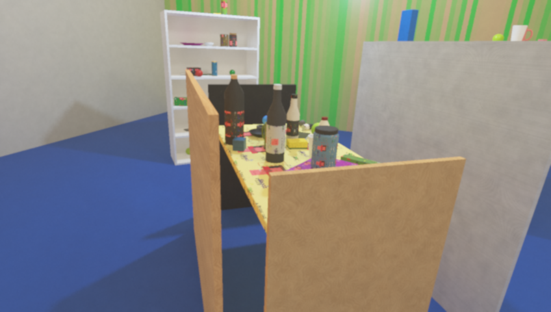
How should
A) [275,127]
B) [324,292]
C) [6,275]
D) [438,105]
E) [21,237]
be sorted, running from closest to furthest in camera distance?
[324,292] < [275,127] < [438,105] < [6,275] < [21,237]

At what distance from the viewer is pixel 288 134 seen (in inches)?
58.23

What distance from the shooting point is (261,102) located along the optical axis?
2.019 meters

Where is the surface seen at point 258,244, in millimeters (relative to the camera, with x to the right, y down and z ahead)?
(-96, 516, 1826)

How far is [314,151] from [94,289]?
1.225 meters

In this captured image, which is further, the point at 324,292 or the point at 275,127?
the point at 275,127

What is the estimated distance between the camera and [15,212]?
2.061m

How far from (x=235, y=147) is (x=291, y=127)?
0.933 ft

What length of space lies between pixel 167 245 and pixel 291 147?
3.120 feet

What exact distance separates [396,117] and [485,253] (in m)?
0.746

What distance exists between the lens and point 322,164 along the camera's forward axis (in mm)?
1034

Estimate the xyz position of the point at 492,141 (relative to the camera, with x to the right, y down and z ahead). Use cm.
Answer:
(79.6, -5.4, 115.3)

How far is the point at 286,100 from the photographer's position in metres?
2.065

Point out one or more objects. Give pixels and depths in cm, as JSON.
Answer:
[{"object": "bottle", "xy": [292, 119], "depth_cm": 144.7}, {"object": "jar", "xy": [324, 147], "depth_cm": 101.4}, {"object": "cube", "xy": [239, 143], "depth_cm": 135.0}, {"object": "sponge", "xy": [297, 143], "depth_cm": 141.2}]

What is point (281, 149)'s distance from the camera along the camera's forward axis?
1.229 m

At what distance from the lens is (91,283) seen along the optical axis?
58.61 inches

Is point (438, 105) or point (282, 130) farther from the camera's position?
point (438, 105)

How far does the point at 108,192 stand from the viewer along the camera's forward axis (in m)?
2.384
